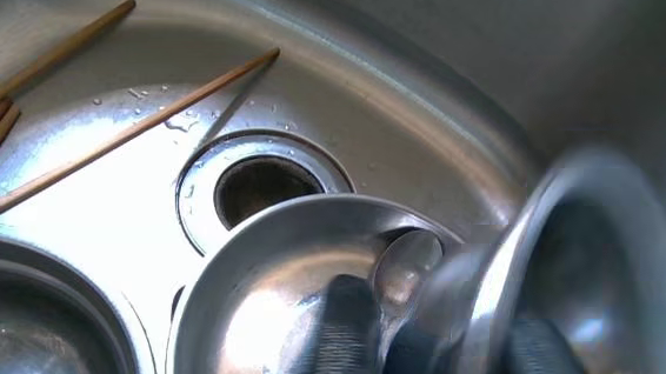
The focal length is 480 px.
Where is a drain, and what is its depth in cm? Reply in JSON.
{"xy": [244, 173], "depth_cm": 29.6}
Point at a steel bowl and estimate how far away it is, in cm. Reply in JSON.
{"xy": [244, 318], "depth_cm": 24.1}
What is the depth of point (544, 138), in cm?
29.0
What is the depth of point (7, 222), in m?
0.237
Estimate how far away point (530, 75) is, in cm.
28.0
